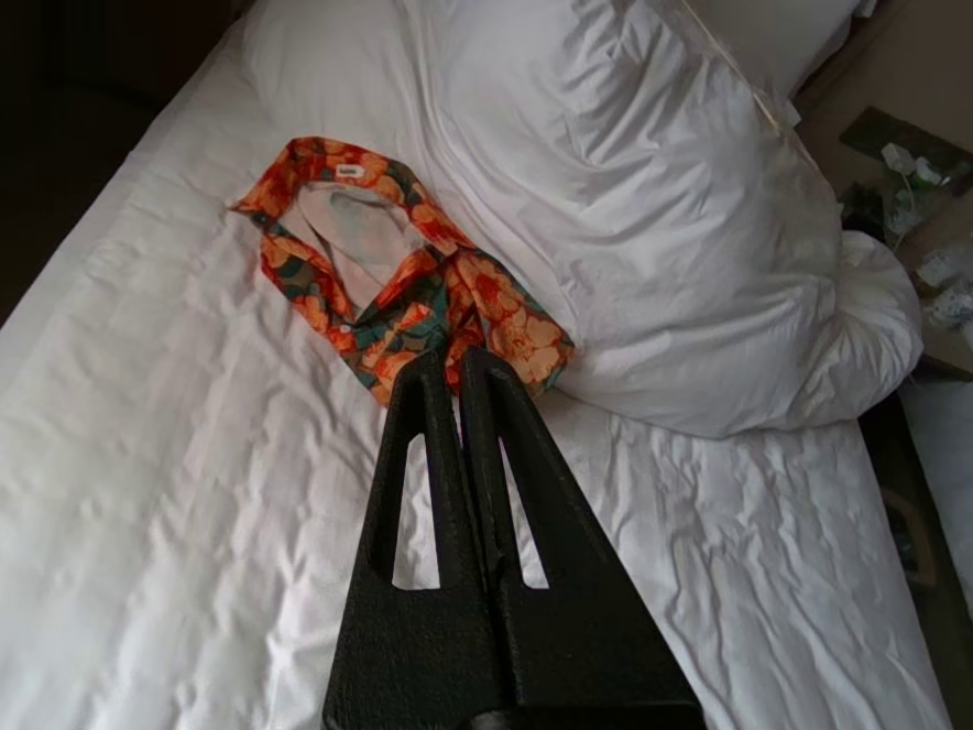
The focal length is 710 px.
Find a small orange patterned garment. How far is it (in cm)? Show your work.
Pixel: (371, 262)
Edge pixels: (333, 346), (457, 228)
Size in pixels = sqrt((457 - 333)^2 + (346 - 228)^2) = 171 px
Physical size ≈ 20.8 cm
Distance = focal length * physical size / size in pixels = 710 * 20.8 / 171 = 86.4 cm
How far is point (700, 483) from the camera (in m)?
0.93
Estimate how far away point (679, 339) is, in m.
0.87
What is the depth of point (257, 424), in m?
0.76
